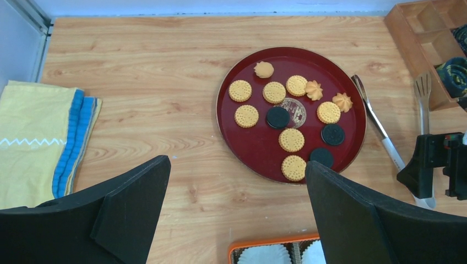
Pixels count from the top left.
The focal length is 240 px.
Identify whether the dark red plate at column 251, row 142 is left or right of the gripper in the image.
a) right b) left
a)
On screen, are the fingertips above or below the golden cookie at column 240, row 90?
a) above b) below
b)
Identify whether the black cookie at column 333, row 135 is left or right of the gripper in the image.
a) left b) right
b)
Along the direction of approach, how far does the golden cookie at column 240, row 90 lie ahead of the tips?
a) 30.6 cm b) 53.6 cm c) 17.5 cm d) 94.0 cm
a)
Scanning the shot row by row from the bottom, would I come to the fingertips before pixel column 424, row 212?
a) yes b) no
b)
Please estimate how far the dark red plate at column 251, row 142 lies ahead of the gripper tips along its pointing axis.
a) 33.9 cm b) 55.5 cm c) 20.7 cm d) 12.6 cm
c)
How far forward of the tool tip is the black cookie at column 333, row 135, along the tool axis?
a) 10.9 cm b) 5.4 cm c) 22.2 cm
c)
